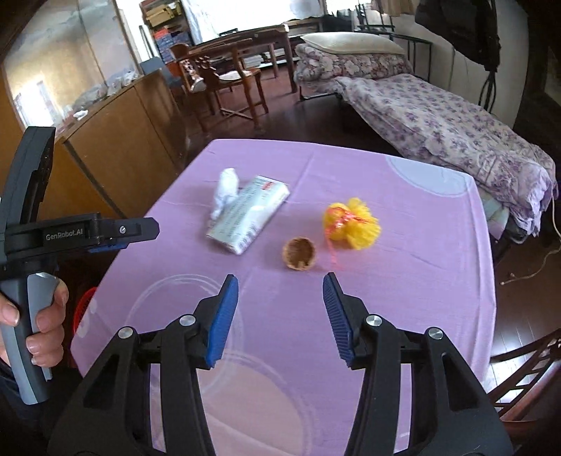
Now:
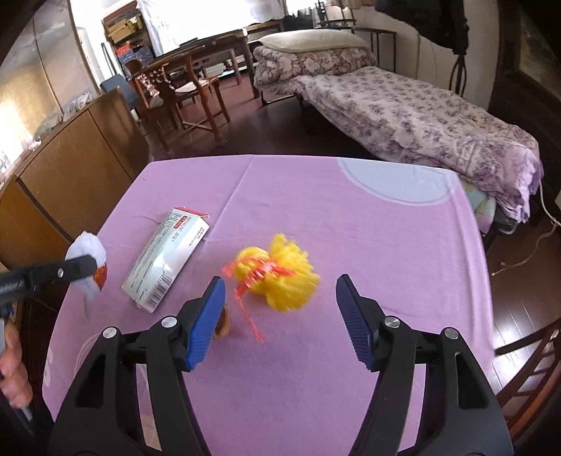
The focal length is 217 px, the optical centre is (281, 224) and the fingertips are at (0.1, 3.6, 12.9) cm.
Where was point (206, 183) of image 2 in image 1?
[279, 161]
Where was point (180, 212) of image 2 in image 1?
[265, 178]
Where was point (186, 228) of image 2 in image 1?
[273, 190]
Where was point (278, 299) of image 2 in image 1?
[356, 238]
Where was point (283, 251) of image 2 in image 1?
[359, 208]
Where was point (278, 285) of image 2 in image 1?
[357, 229]
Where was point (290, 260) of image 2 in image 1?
[364, 214]
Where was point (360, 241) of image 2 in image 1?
[403, 214]
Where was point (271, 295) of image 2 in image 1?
[351, 235]
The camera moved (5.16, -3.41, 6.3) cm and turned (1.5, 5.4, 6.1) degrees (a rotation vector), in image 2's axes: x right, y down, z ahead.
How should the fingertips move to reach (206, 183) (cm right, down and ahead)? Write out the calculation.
Match in image 1: (279, 161)
Lens distortion: too large to triangulate
Depth ≈ 25.4 cm
Right of the camera ≈ -9.3 cm
Down from the camera ≈ -5.1 cm
From the fingertips = (right, down, depth) − fingertips = (-9.3, -5.1, 25.4) − (0.1, 3.6, 12.9) = (-9.4, -8.7, 12.5) cm
Between the fingers? no
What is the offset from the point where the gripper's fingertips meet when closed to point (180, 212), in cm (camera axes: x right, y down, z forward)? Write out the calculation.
Match in image 1: (265, 178)
Lens distortion: too large to triangulate
Depth ≈ 20.1 cm
Right of the camera ≈ -10.2 cm
Down from the camera ≈ -1.3 cm
From the fingertips = (right, down, depth) − fingertips = (-10.2, -1.3, 20.1) − (0.1, 3.6, 12.9) = (-10.3, -4.9, 7.2) cm
Between the fingers? no
